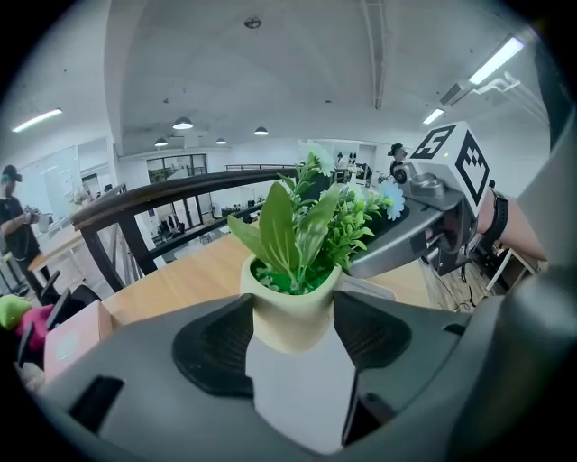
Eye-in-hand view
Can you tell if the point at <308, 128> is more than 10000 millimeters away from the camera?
nope
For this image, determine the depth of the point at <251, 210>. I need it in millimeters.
roughly 828 millimeters
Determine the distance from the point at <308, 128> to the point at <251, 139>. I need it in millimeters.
roughly 2842 millimeters
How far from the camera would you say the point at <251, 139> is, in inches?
roughly 232.7 inches
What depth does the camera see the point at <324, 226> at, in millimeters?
roughly 96 millimeters
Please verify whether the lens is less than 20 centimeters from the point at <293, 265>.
yep
